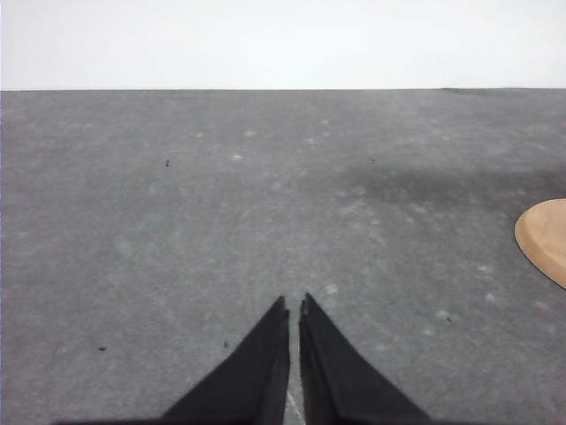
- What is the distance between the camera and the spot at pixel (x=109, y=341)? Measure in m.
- Approximately 0.250 meters.
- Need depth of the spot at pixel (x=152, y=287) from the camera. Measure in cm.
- That's 29.0 centimeters.
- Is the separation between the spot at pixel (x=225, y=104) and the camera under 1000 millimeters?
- yes
